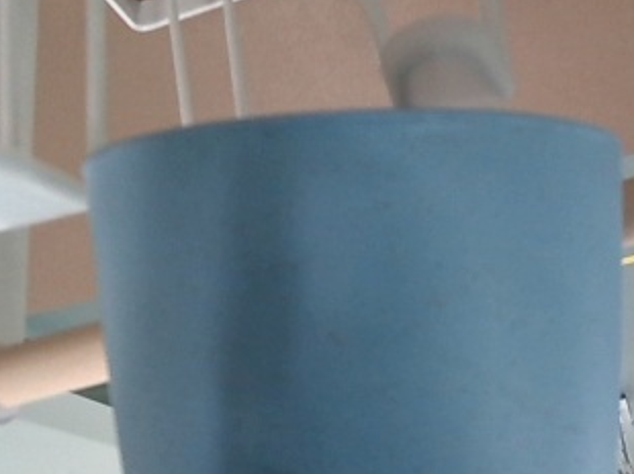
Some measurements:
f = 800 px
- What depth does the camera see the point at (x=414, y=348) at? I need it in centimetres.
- 8.2 cm
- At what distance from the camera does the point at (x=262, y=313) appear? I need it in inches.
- 3.3 in
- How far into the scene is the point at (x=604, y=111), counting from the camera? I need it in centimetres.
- 41.8 cm
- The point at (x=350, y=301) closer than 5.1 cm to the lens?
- no
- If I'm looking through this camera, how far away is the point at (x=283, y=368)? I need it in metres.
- 0.084 m
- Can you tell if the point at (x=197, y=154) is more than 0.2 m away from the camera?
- no
